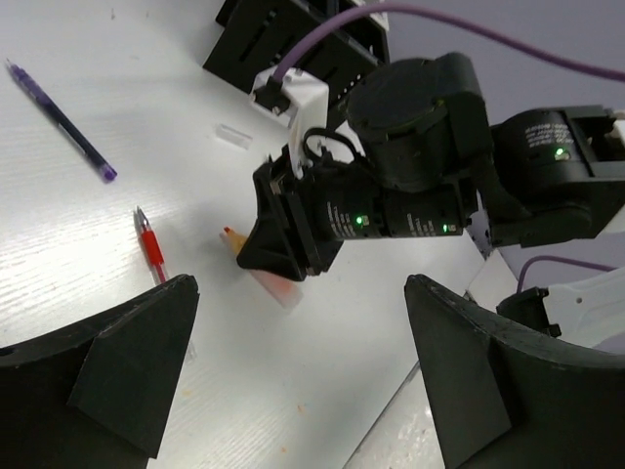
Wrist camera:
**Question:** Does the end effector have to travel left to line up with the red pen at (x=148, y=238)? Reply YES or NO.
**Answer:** YES

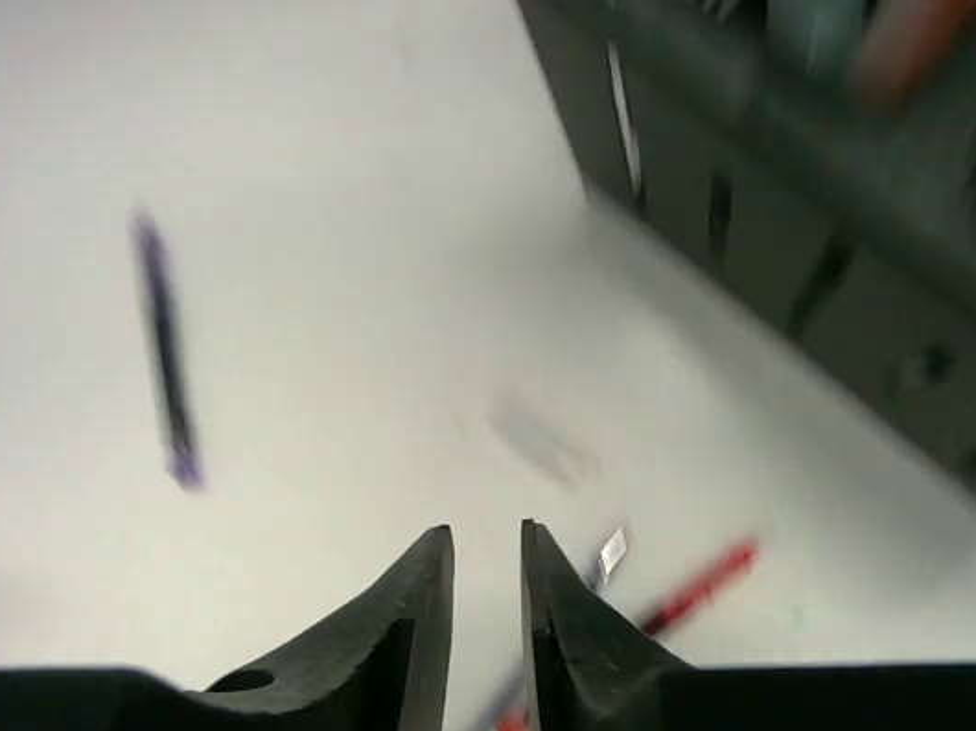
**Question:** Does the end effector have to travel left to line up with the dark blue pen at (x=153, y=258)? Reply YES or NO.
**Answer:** YES

